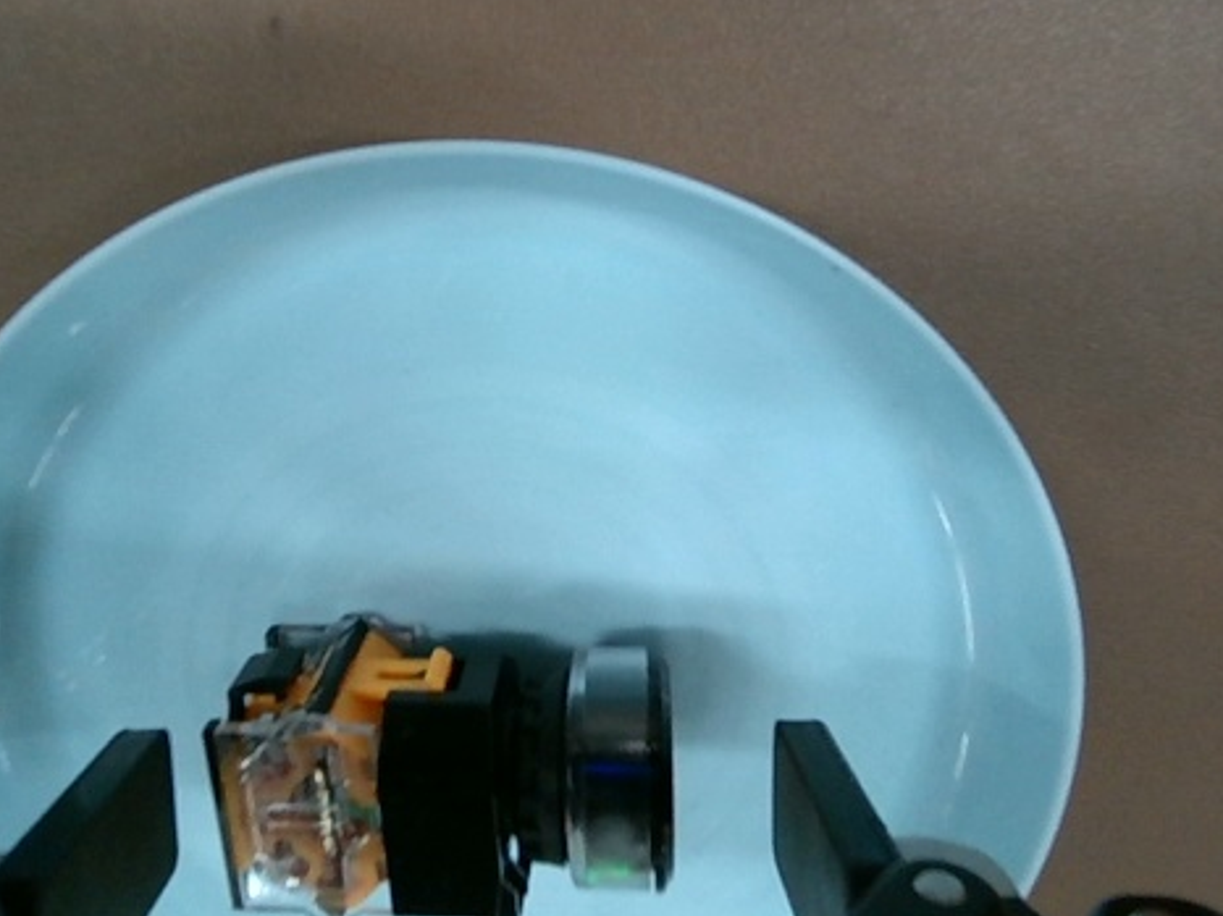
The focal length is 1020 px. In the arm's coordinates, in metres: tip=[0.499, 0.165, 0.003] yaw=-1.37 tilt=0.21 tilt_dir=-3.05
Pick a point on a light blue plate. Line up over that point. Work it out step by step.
Light blue plate: pixel (444, 384)
Where the gripper would land: (479, 747)
Error right in the image ≈ -0.004 m
Error up in the image ≈ 0.058 m
Image right, in the arm's axes = (cos(yaw), sin(yaw)) = (cos(-1.37), sin(-1.37)) = (0.199, -0.980)
Image up, in the arm's axes = (-sin(yaw), cos(yaw)) = (0.980, 0.199)
Move = error right × image right + error up × image up = -0.004 × (0.199, -0.980) + 0.058 × (0.980, 0.199) = (0.056, 0.015) m
Goal = tip + move = (0.499, 0.165) + (0.056, 0.015) = (0.555, 0.180) m
Length of the move = √(0.056² + 0.015²) = 0.058 m
Lined up already (within 0.02 m)? 0.058 ≥ 0.02, so no
